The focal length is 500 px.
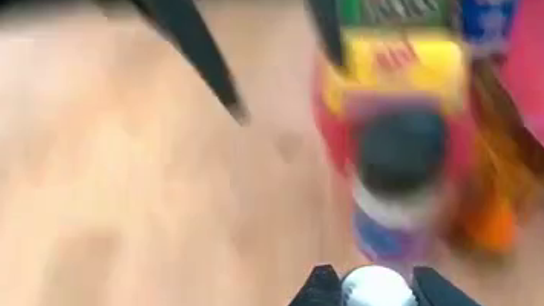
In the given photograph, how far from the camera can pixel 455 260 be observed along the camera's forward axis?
0.30 metres

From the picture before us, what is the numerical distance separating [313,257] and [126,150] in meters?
0.18

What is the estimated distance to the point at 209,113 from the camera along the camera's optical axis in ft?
1.38

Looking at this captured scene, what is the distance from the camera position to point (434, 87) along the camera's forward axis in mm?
256

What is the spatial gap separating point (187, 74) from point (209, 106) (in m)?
0.05

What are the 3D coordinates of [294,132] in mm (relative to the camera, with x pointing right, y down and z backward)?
(19, -15, -391)

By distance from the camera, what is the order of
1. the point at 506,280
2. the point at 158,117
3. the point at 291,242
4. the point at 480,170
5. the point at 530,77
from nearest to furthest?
the point at 480,170
the point at 506,280
the point at 291,242
the point at 530,77
the point at 158,117

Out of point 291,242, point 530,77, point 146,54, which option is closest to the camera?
point 291,242

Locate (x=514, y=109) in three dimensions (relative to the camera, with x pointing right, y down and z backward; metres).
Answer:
(0.107, -0.020, -0.210)

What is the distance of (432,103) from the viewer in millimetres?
257

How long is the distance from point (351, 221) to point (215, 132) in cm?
13.8

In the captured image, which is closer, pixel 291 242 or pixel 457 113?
pixel 457 113

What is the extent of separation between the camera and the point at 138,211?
14.31 inches

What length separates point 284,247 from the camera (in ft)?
1.07

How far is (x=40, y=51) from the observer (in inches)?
20.21

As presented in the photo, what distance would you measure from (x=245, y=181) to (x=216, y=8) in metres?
0.23

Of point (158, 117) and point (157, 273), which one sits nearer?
point (157, 273)

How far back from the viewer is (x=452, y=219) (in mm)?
284

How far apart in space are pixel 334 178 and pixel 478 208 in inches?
4.66

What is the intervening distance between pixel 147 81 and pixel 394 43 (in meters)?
0.26

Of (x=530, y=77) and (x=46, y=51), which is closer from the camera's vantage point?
(x=530, y=77)

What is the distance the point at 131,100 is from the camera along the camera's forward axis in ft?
1.46

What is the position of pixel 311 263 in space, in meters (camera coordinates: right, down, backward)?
(0.026, 0.071, -0.313)
